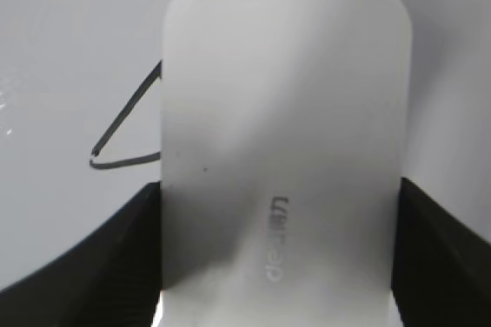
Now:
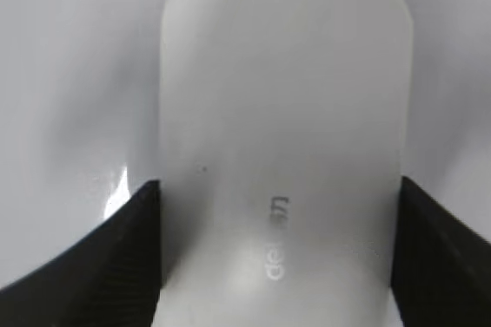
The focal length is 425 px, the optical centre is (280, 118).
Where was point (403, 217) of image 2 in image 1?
on the gripper
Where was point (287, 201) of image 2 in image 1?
moved
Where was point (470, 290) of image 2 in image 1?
on the gripper
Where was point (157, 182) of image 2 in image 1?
on the gripper
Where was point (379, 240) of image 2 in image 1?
moved
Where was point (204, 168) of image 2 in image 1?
moved
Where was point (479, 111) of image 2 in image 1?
out of view
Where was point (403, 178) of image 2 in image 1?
on the gripper
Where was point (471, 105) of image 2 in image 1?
out of view
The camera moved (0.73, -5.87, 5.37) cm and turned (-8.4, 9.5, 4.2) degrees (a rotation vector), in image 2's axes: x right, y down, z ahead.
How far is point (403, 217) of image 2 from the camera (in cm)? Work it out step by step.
In image 1: it moves with the camera, so can't triangulate
Depth by eye: about 10.3 cm
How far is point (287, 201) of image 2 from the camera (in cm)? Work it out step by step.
In image 1: it moved, so can't triangulate
Depth by eye: about 10.4 cm
